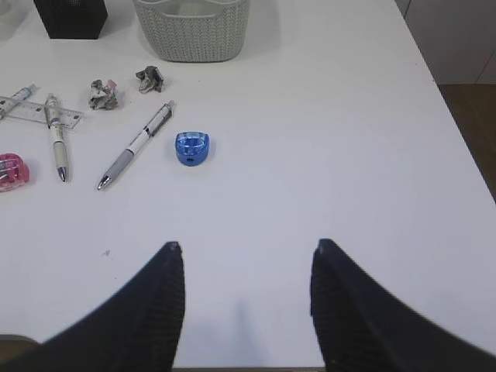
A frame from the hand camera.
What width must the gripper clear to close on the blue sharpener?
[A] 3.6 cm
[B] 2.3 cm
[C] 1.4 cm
[A] 3.6 cm
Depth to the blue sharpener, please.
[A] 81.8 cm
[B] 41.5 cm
[B] 41.5 cm
